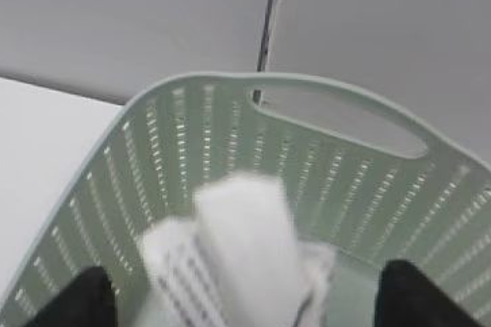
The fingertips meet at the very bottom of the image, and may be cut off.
**Question:** Does the end effector need a leftward or rightward shift to align with the basket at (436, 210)?
**Answer:** right

**Question:** Would the basket remain out ahead of the end effector after it moves 6 centimetres forward?
**Answer:** yes

